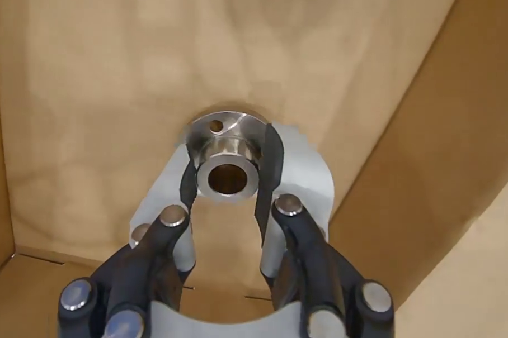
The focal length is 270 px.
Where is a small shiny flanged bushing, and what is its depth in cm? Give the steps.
Location: (224, 175)
Endpoints: (217, 201), (228, 111)
Size in pixels = √((228 − 217)² + (201 − 111)²) = 91 px
Physical size ≈ 4.3 cm
Depth = focal length × physical size / size in pixels = 270 × 4.3 / 91 = 12.8 cm
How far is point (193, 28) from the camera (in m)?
0.132
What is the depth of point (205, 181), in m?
0.128
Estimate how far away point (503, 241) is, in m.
0.097
